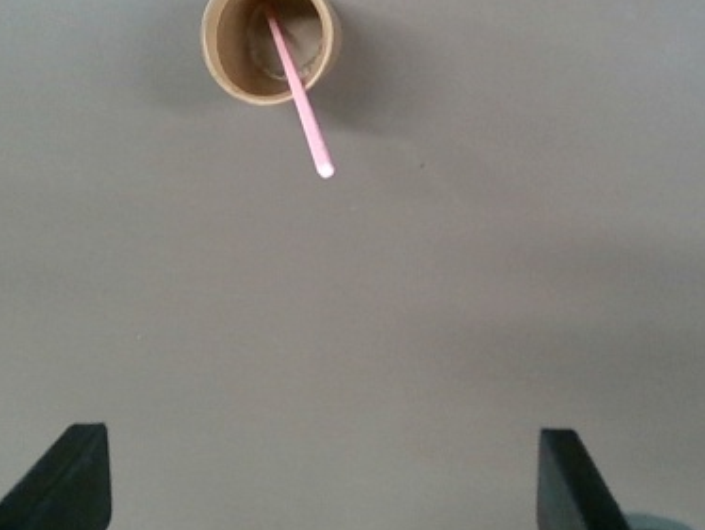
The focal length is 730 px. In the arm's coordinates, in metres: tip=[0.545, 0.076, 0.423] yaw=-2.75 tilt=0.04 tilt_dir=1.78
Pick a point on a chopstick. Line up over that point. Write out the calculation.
Chopstick: pixel (302, 108)
Going straight down, the gripper lands at: (364, 173)
Gap right in the image ~ -0.032 m
Gap up in the image ~ 0.062 m
Image right, in the arm's axes = (cos(yaw), sin(yaw)) = (cos(-2.75), sin(-2.75)) = (-0.924, -0.382)
Image up, in the arm's axes = (-sin(yaw), cos(yaw)) = (0.382, -0.924)
Move = gap right * image right + gap up * image up = -0.032 * (-0.924, -0.382) + 0.062 * (0.382, -0.924) = (0.053, -0.045) m
Goal = tip + move = (0.545, 0.076) + (0.053, -0.045) = (0.598, 0.031) m
Length of the move = sqrt(0.053**2 + (-0.045)**2) = 0.070 m
Lined up to begin with (within 0.02 m)? 0.070 >= 0.02, so no
